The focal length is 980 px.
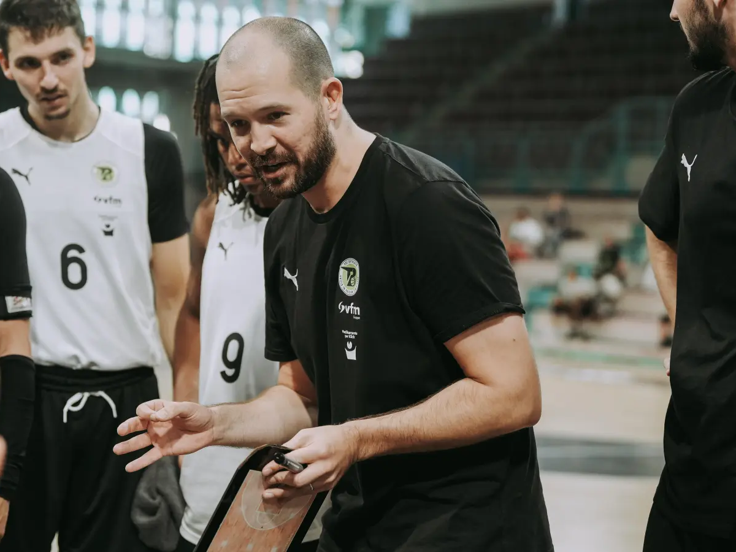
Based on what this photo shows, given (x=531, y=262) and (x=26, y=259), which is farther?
(x=531, y=262)

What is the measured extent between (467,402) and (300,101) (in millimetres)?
738

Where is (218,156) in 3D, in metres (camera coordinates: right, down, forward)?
(-0.48, -0.39, 3.15)

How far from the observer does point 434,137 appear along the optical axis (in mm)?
18710

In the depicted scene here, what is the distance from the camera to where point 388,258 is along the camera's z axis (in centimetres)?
211

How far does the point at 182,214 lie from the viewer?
11.1 ft

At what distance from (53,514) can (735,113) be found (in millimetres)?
2301

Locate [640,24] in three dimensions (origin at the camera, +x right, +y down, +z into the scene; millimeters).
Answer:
(5556, -5139, 20424)

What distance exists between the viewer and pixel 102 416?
313 cm

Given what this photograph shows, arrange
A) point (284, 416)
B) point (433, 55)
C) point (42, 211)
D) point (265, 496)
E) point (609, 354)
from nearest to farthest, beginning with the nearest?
point (265, 496) → point (284, 416) → point (42, 211) → point (609, 354) → point (433, 55)

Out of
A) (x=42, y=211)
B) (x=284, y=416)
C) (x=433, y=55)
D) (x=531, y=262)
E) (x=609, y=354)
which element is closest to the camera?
(x=284, y=416)

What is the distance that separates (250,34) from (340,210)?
0.44 meters

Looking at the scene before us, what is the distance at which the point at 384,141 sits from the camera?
2.22m

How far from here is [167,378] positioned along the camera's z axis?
975 centimetres

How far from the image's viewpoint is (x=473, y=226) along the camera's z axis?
2.03 meters

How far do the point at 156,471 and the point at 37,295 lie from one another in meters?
0.68

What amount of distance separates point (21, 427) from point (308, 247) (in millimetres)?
974

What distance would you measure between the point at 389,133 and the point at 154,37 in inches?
207

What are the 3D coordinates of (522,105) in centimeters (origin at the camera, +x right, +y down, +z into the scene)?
(316, -350, 2040)

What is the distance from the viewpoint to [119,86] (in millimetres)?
16546

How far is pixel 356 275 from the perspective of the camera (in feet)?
7.05

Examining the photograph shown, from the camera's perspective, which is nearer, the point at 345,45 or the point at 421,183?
the point at 421,183

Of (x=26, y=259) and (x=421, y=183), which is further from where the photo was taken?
(x=26, y=259)
